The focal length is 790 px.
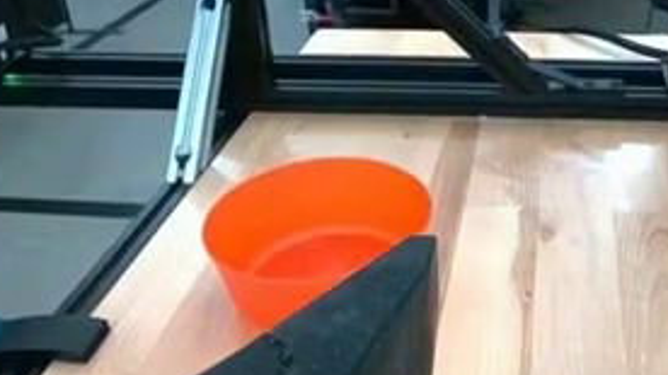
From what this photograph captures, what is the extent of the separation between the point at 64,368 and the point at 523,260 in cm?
23.2

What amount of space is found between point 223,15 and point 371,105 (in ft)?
0.407

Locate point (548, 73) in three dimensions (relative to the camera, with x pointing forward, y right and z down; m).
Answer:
(0.578, 0.163, -0.087)

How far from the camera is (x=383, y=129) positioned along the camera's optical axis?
0.586 metres

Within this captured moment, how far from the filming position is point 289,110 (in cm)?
62.6

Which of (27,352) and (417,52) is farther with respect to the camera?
(417,52)

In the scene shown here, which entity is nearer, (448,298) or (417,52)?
(448,298)

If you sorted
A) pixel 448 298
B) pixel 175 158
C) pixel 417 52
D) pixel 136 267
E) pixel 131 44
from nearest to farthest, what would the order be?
pixel 448 298, pixel 136 267, pixel 175 158, pixel 417 52, pixel 131 44

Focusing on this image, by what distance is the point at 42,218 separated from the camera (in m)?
2.169

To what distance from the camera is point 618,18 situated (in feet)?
8.944

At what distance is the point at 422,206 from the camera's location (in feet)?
1.374

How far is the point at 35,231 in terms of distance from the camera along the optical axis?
2.125m

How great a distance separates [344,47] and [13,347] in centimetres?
40.1

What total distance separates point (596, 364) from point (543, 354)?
0.026 metres

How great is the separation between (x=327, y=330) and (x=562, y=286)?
0.350 m

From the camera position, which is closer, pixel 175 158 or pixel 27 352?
pixel 27 352

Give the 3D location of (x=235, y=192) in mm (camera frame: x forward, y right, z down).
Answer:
(440, -49, 2)

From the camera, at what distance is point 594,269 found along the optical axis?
412mm

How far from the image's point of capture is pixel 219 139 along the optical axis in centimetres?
59.7

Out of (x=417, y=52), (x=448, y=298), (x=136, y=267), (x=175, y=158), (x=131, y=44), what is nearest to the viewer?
(x=448, y=298)

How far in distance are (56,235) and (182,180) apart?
1.638 meters

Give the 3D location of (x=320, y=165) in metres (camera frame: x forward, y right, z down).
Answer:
(0.456, -0.005, -0.013)

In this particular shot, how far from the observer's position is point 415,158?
541mm
